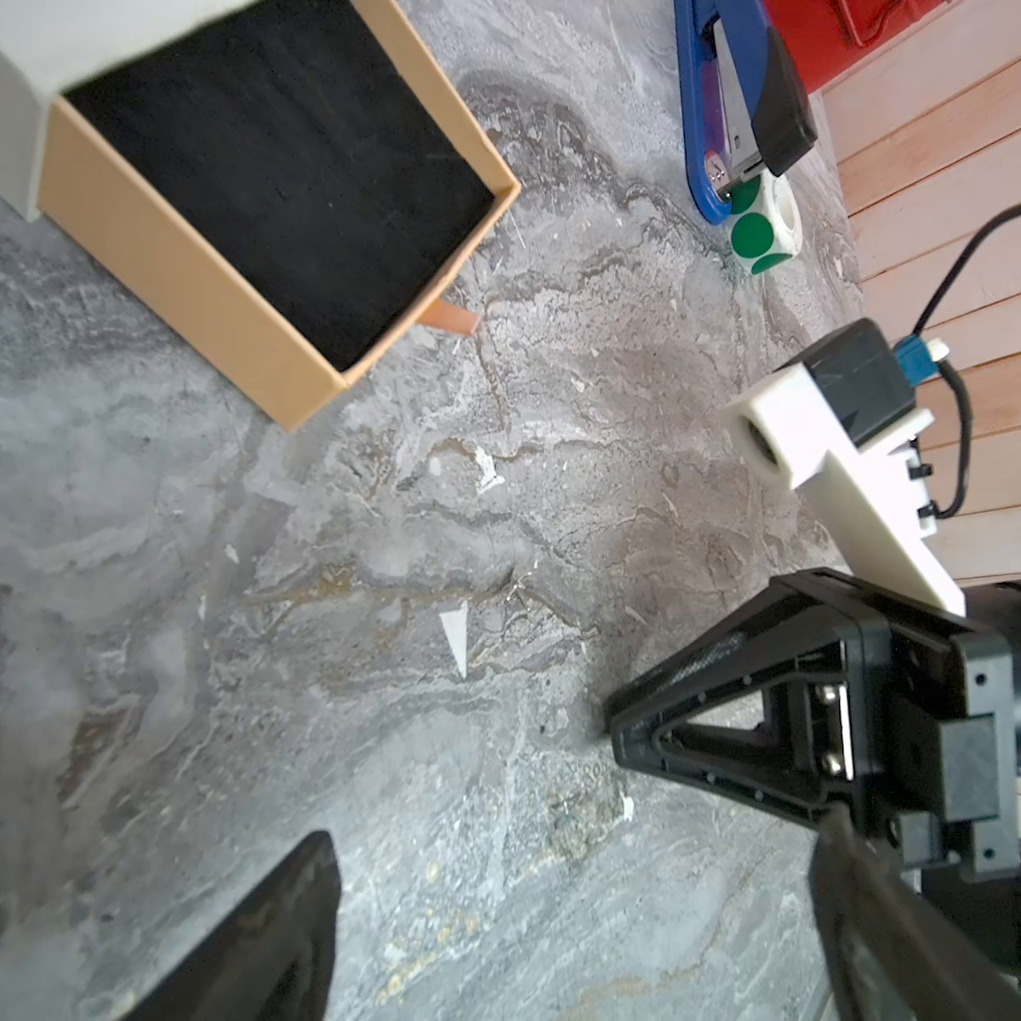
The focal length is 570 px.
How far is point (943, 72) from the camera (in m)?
0.553
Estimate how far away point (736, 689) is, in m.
0.184
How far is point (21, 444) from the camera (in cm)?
10.4
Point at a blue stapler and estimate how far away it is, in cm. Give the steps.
Location: (746, 111)
Edge pixels: (681, 113), (808, 102)
Size in the image = sqrt((808 - 681)^2 + (113 - 102)^2) = 127 px
Real size ≈ 6.9 cm
Distance = focal length * real size / size in the image = 570 * 6.9 / 127 = 31.0 cm
